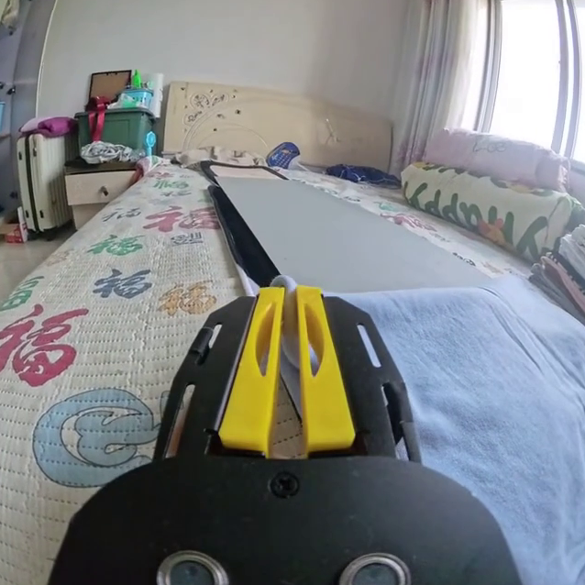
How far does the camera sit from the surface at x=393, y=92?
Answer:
Roughly 206.0 cm
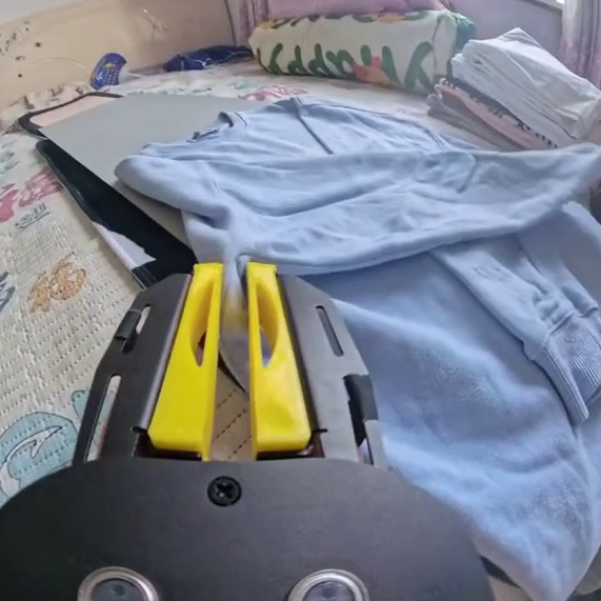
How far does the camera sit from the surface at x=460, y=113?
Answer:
Roughly 63.3 cm
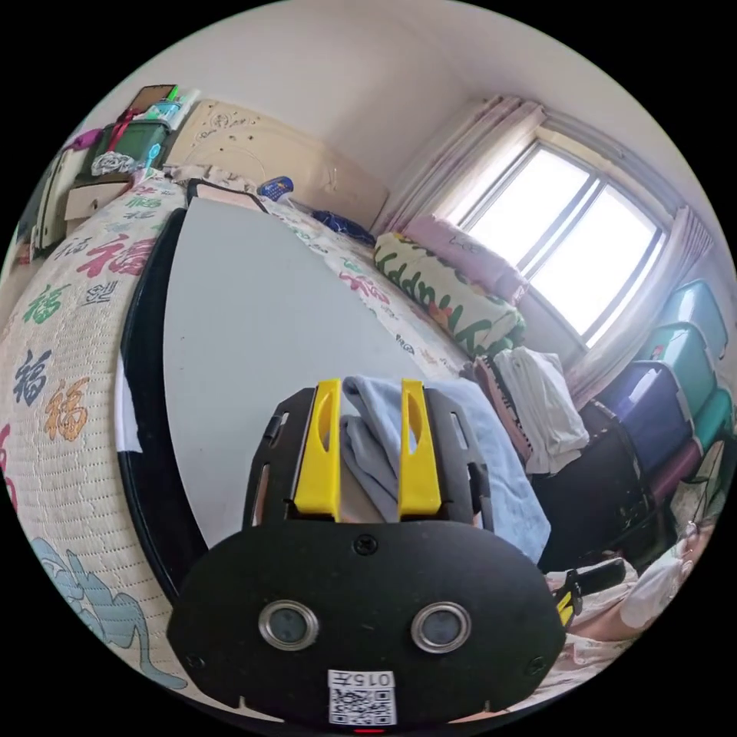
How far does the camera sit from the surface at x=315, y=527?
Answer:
Roughly 4.9 cm
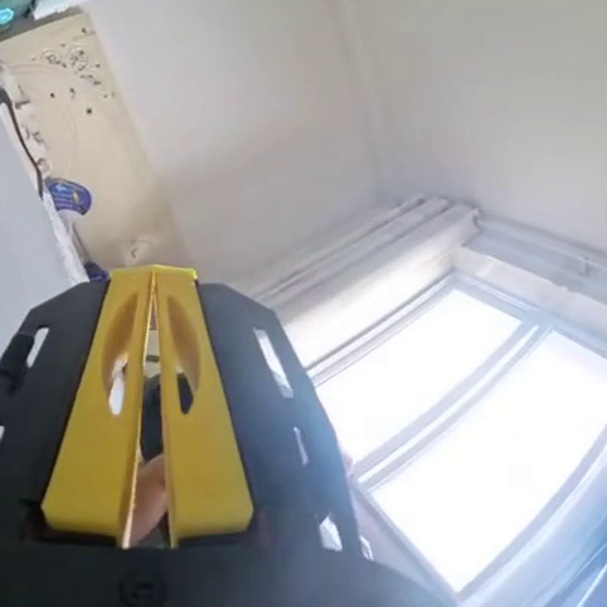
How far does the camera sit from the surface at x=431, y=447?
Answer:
Roughly 221.2 cm
